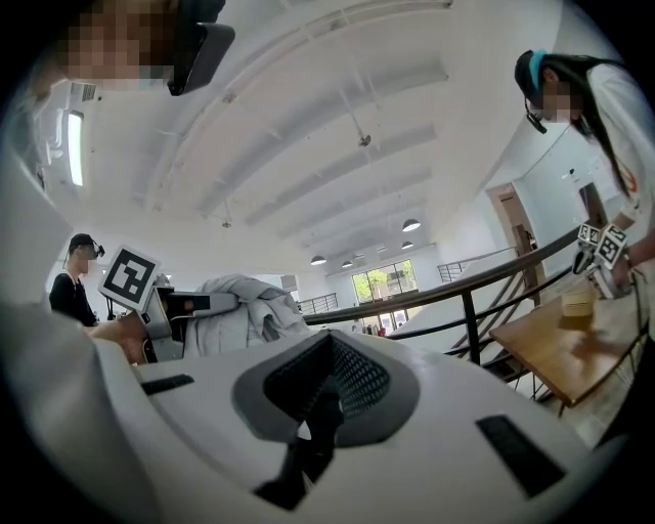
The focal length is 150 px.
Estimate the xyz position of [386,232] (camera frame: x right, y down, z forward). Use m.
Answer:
(2.691, -1.144, 6.876)

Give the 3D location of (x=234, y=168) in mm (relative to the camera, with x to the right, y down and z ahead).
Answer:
(-1900, -1809, 2593)

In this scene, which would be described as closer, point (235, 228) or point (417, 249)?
point (235, 228)

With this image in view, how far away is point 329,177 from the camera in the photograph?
3.561 meters

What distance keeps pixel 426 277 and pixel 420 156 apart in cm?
599.1

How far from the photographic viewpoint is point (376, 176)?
3837 mm

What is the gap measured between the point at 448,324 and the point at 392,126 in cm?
351.1

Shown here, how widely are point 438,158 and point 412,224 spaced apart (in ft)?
6.327

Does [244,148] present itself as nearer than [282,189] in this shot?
Yes

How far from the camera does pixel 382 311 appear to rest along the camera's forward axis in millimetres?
1054

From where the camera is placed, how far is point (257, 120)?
1.824m

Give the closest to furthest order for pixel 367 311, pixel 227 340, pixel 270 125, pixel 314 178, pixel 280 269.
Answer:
1. pixel 227 340
2. pixel 367 311
3. pixel 270 125
4. pixel 314 178
5. pixel 280 269

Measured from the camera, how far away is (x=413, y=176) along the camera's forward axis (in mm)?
3963

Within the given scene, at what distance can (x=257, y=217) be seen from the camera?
14.792 ft

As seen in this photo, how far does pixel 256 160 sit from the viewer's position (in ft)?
8.455

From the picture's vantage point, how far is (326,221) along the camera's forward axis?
5452 millimetres

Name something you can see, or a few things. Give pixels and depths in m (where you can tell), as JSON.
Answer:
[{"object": "marker cube", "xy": [130, 278]}, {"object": "wooden table", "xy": [558, 348]}, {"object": "dark railing", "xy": [461, 292], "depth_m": 0.752}]

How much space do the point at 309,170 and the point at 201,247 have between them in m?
3.832
